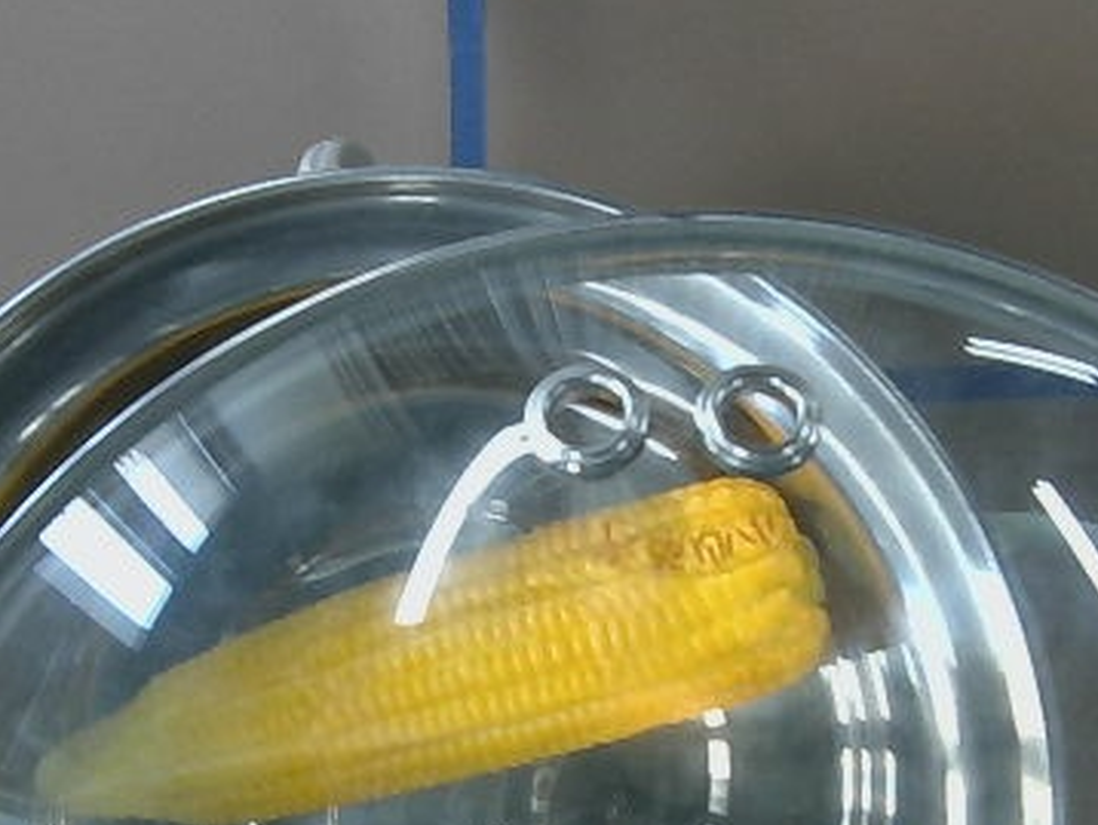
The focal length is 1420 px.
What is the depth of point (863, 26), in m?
0.408
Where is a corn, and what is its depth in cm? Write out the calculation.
Position in the image: (642, 614)
Opposite edges: (40, 793), (813, 563)
Apparent span = √((813 − 40)² + (793 − 563)²) = 806 px
True span ≈ 12.3 cm
Depth = focal length × true span / apparent span = 1420 × 12.3 / 806 = 21.7 cm
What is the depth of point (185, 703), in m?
0.218
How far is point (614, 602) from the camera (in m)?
0.219
